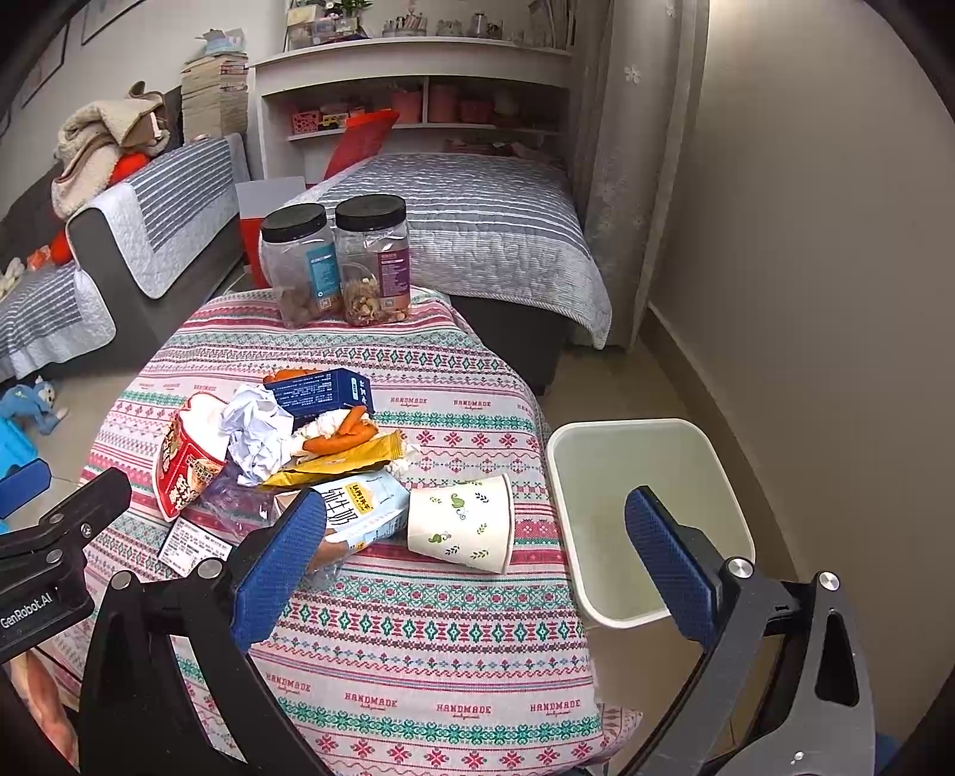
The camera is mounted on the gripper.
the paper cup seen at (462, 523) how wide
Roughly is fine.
About 8 centimetres.
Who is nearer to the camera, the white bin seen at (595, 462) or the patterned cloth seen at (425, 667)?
The patterned cloth is in front.
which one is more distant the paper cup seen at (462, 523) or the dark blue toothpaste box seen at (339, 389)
The dark blue toothpaste box is deeper.
